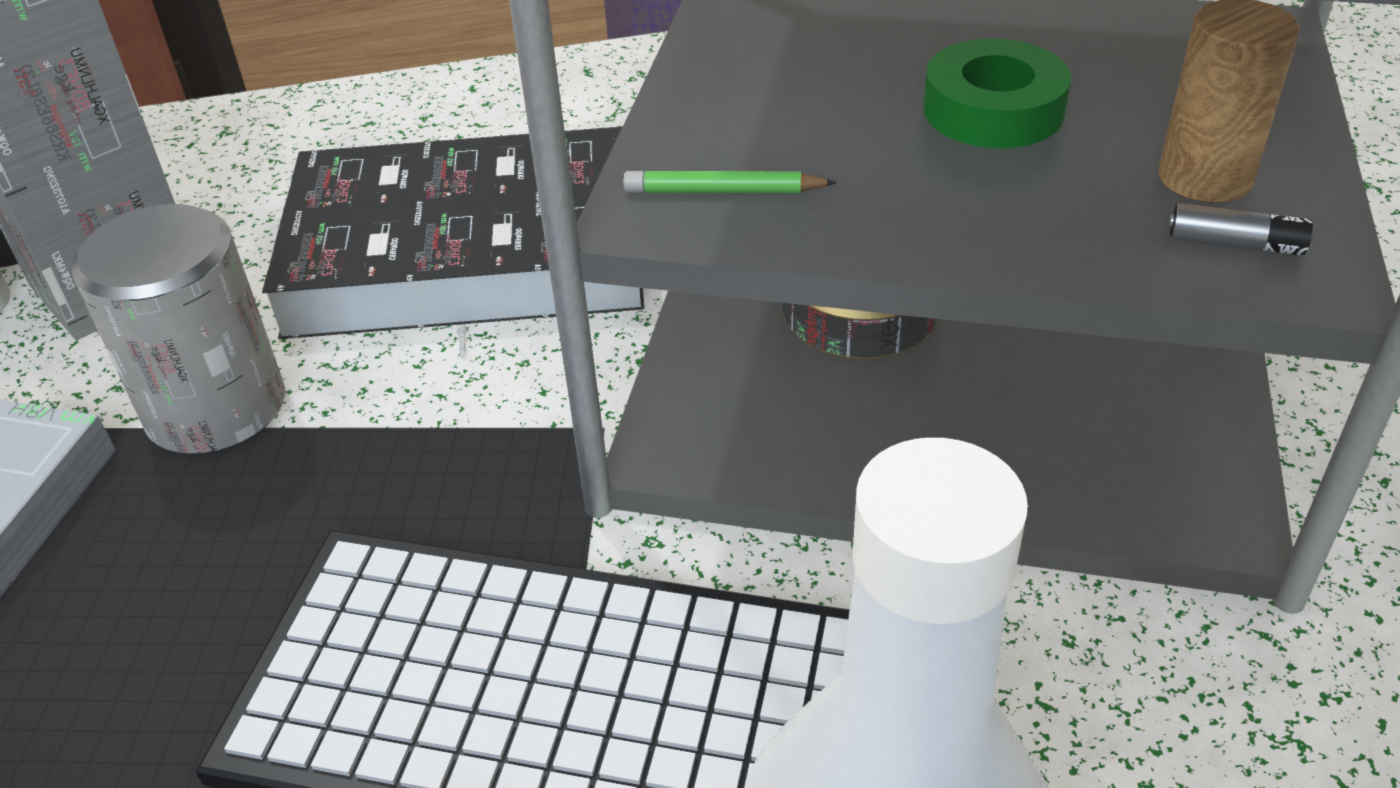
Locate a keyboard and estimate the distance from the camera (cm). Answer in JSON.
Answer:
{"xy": [516, 677], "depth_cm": 54.9}

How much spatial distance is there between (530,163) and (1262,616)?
18.94 inches

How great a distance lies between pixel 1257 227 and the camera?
1.650 feet

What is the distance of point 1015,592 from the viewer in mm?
591

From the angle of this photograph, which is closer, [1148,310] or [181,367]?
[1148,310]

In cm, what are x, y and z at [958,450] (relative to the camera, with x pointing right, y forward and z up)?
(4.8, 24.1, -1.0)

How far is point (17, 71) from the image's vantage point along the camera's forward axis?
25.63 inches

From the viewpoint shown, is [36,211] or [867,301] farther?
[36,211]

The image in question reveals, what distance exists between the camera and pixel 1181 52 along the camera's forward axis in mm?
626

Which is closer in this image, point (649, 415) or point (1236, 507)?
point (1236, 507)

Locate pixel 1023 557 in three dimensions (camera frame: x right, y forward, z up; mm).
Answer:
(148, 597, -75)

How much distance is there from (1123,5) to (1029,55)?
0.346ft

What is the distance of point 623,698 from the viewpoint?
54.0 centimetres

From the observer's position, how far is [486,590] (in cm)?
58.0

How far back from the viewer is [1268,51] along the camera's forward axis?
1.604 ft

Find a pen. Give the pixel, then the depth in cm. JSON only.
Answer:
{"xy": [722, 182], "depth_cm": 54.9}

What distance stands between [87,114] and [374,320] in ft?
0.59

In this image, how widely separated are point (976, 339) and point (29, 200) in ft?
1.66

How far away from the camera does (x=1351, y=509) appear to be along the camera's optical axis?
2.029ft
